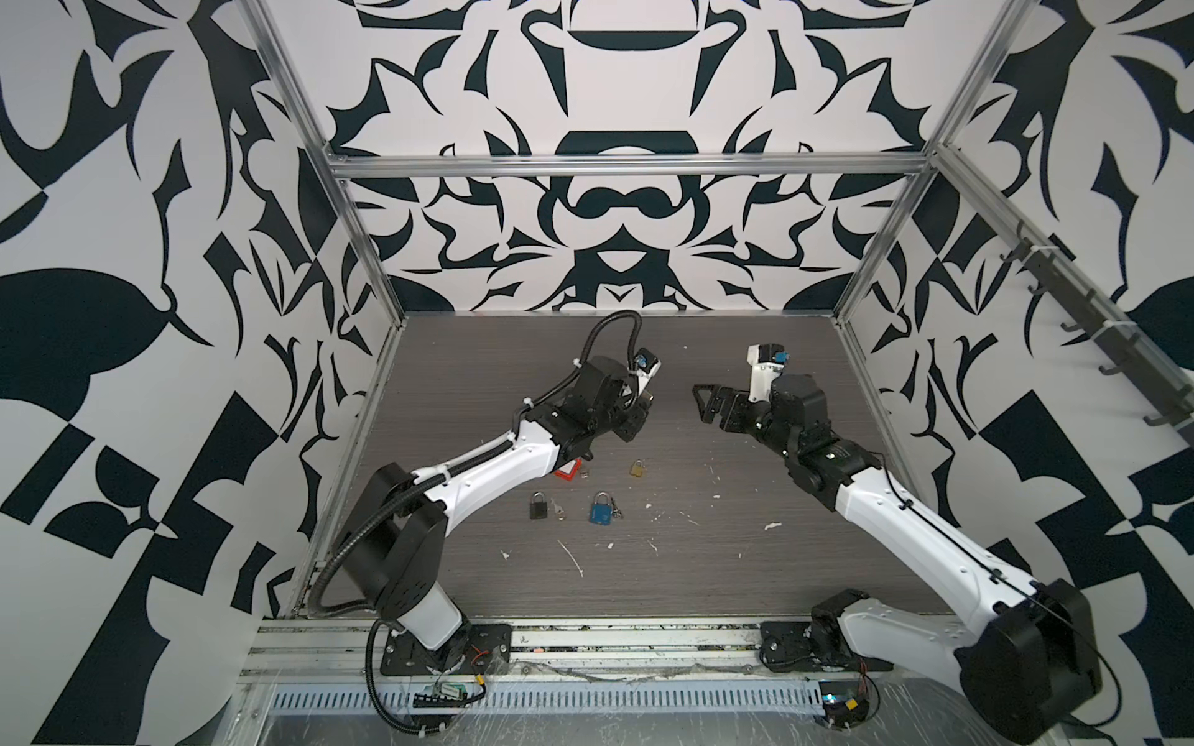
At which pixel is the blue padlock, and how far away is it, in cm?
(600, 514), 89.1 cm
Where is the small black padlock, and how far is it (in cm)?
(538, 508), 90.1 cm
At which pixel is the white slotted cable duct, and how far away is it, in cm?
(760, 694), 72.1 cm
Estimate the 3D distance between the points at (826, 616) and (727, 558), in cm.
20.5
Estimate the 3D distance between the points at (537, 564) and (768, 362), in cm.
53.6
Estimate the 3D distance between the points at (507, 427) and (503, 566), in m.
0.403
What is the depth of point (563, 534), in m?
0.883
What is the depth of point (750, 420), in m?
0.707
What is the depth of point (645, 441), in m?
0.772
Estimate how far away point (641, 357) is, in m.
0.724
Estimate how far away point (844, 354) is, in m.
1.204
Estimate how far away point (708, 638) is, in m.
0.770
